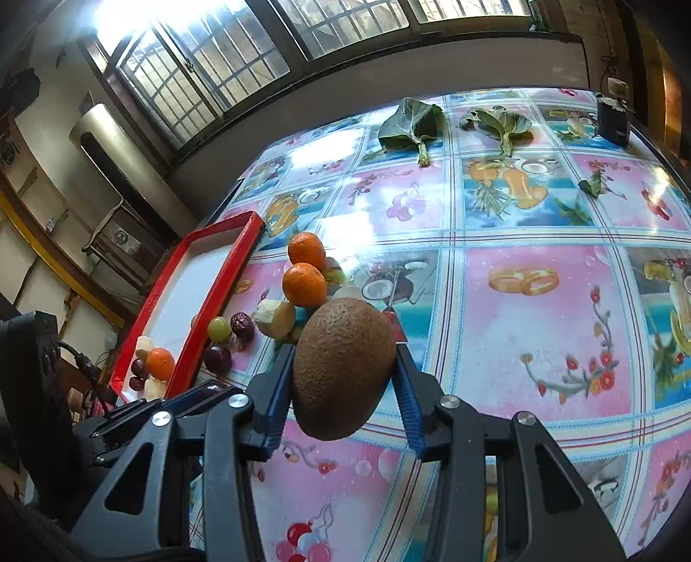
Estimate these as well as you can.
[request] As the image shows it, is the kiwi at pixel <346, 346> left or right of the green grape at pixel <219, 327>?
[reply] right
[request] The gripper's maximum opening is 6 centimetres. Is the kiwi at pixel <346, 346> too wide to go between the fingers? (Y/N)
[reply] N
[request] Okay, so there's the kiwi at pixel <346, 346>. Is the green grape at pixel <219, 327> closer to the camera than that, or farther?
[reply] farther
